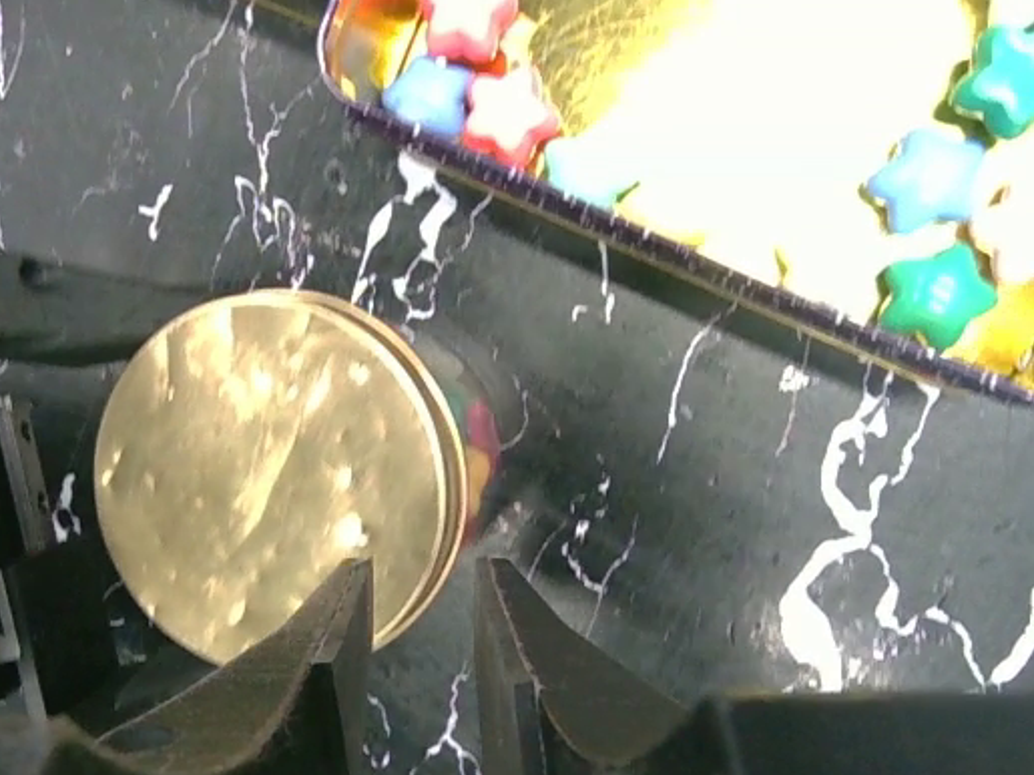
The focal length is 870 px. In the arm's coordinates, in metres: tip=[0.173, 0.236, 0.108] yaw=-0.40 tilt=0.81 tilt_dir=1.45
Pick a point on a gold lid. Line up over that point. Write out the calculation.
Gold lid: pixel (280, 468)
Where the gripper would land: (465, 538)
Error right in the image ~ -0.039 m
Error up in the image ~ 0.014 m
Image right, in the arm's axes = (cos(yaw), sin(yaw)) = (cos(-0.40), sin(-0.40)) = (0.921, -0.389)
Image up, in the arm's axes = (-sin(yaw), cos(yaw)) = (0.389, 0.921)
Move = error right * image right + error up * image up = -0.039 * (0.921, -0.389) + 0.014 * (0.389, 0.921) = (-0.030, 0.028) m
New position = tip + move = (0.173, 0.236) + (-0.030, 0.028) = (0.143, 0.264) m
Distance to move = sqrt((-0.030)**2 + 0.028**2) = 0.041 m
Lined up before the move (within 0.02 m)? 0.041 >= 0.02, so no
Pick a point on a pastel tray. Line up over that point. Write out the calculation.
Pastel tray: pixel (771, 87)
Where the gripper would land: (465, 538)
Error right in the image ~ 0.062 m
Error up in the image ~ 0.102 m
Image right, in the arm's axes = (cos(yaw), sin(yaw)) = (cos(-0.40), sin(-0.40)) = (0.921, -0.389)
Image up, in the arm's axes = (-sin(yaw), cos(yaw)) = (0.389, 0.921)
Move = error right * image right + error up * image up = 0.062 * (0.921, -0.389) + 0.102 * (0.389, 0.921) = (0.097, 0.070) m
New position = tip + move = (0.173, 0.236) + (0.097, 0.070) = (0.270, 0.306) m
Distance to move = sqrt(0.097**2 + 0.070**2) = 0.120 m
Lined up before the move (within 0.02 m)? 0.120 >= 0.02, so no
